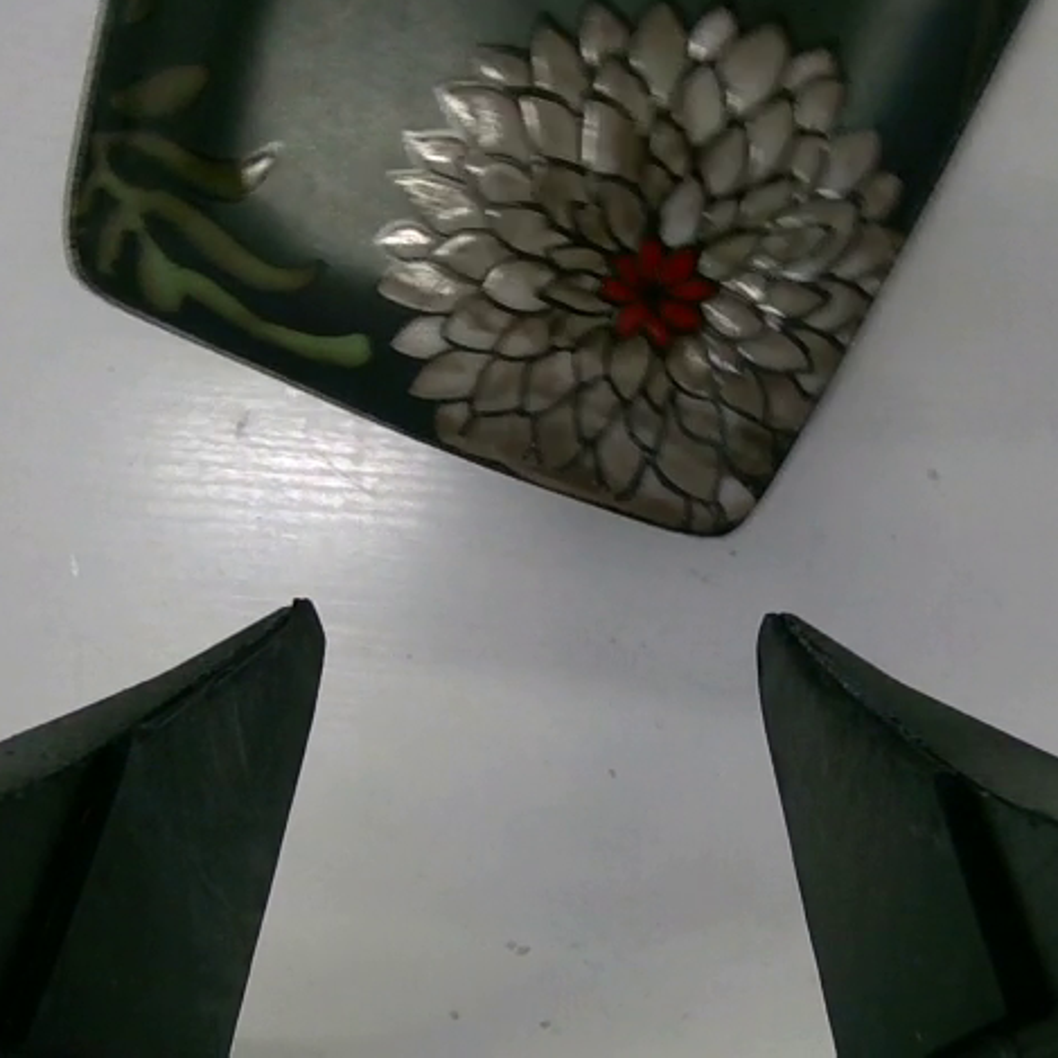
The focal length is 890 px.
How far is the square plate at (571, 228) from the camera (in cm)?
22.1
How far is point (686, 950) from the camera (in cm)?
33.0
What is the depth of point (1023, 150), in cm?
23.7
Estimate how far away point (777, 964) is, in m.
0.334
